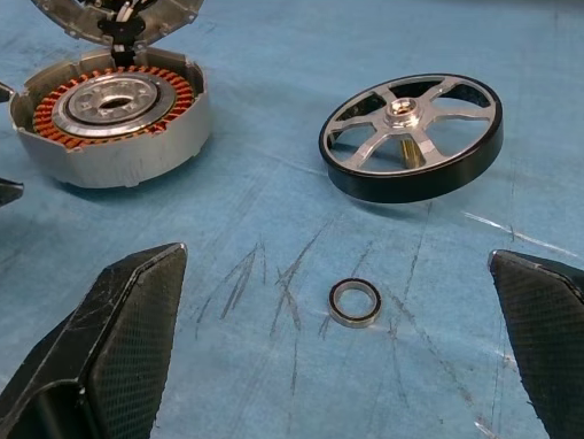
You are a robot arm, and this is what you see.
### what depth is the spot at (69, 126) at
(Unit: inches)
8.2 in

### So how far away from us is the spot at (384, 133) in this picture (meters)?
0.206 m

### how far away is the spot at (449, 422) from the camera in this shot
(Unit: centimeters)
14.7 cm

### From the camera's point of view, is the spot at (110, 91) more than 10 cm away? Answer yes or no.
yes

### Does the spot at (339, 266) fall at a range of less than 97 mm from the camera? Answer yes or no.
no

